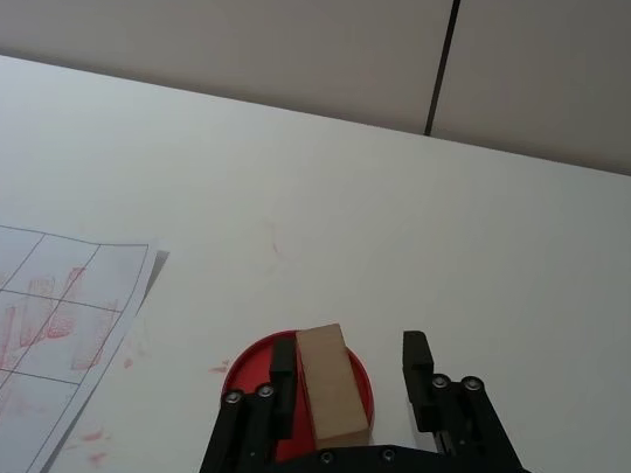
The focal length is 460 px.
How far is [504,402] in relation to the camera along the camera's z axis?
22.5 cm

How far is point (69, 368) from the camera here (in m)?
0.230

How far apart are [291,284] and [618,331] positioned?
190 mm

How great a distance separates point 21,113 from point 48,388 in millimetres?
225

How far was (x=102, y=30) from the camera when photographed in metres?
0.394

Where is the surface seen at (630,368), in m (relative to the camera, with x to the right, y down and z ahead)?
(0.170, 0.072, 0.237)

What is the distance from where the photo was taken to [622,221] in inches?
12.02

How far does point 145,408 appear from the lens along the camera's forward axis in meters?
0.219

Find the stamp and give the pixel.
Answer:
(332, 387)

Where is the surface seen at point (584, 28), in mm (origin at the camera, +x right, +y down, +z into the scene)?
(179, -138, 292)

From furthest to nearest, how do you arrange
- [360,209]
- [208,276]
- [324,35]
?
[324,35] → [360,209] → [208,276]

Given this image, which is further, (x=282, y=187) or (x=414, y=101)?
(x=414, y=101)

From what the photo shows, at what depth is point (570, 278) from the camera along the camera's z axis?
0.275 m

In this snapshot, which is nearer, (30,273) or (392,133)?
(30,273)

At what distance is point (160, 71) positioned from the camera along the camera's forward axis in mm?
404

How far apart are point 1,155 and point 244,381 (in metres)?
0.243

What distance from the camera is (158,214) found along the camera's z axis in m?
0.294

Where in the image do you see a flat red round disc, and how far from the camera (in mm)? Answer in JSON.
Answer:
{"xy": [245, 371], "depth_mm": 214}

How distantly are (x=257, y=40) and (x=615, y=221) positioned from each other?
29.6cm
